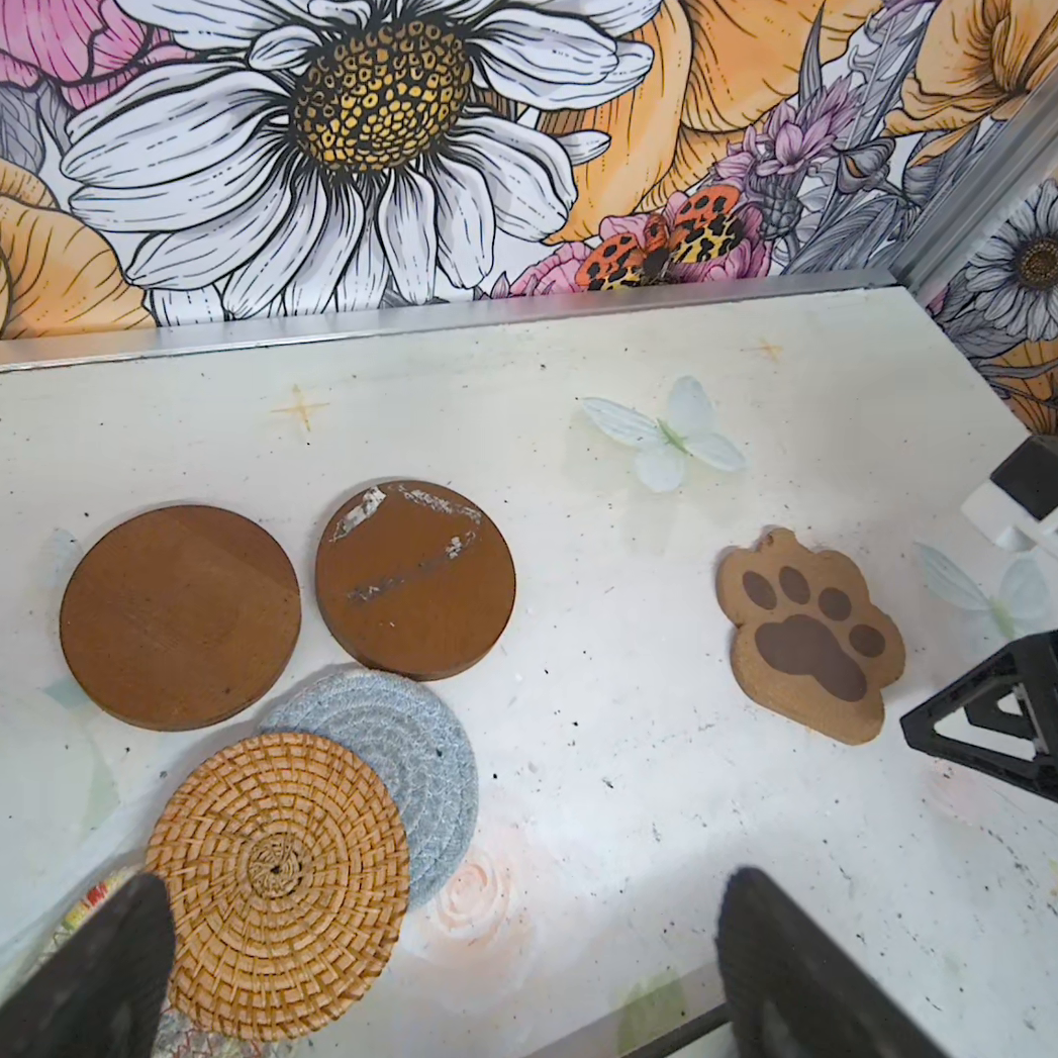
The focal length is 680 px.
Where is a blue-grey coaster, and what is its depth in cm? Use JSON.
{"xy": [397, 739], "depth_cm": 32.6}
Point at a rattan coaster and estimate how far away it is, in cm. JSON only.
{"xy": [279, 883], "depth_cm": 27.9}
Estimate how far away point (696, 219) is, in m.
0.545
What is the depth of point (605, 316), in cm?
52.9
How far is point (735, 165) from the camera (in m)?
0.514
